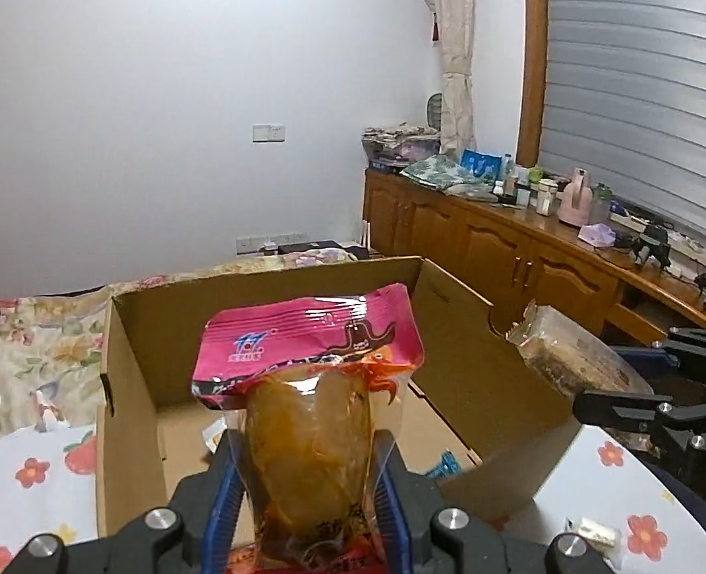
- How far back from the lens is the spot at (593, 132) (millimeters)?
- About 1503 millimeters
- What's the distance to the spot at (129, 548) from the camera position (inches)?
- About 2.2 inches
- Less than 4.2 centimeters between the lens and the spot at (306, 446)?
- No
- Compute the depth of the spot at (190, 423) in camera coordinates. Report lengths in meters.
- About 0.332 meters
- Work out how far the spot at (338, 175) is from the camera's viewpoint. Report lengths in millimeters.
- About 2246 millimeters
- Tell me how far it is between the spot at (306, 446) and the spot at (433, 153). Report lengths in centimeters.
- About 221.0 centimeters
